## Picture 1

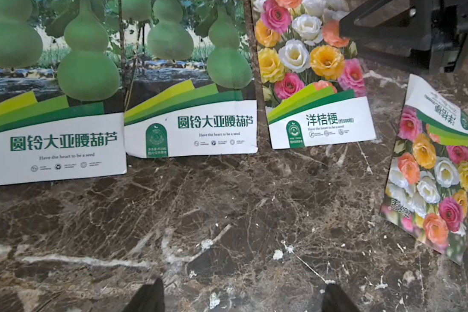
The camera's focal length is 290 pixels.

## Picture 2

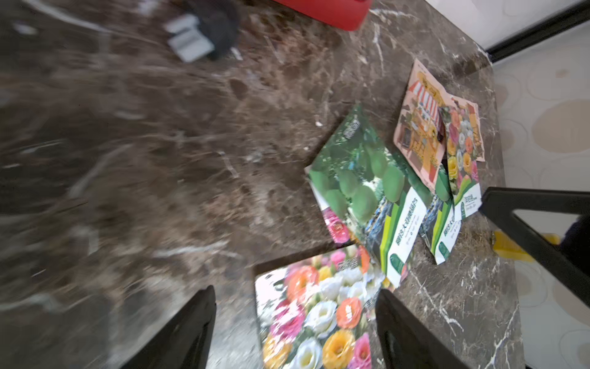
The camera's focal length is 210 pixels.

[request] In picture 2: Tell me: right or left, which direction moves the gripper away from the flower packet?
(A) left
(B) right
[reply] A
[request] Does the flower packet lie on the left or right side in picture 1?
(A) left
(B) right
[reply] B
